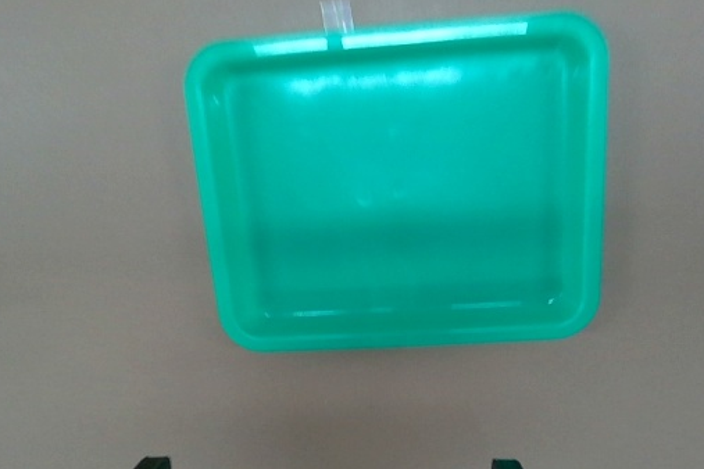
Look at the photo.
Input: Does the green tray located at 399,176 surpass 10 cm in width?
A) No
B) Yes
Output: B
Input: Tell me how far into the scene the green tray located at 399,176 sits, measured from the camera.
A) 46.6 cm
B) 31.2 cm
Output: A
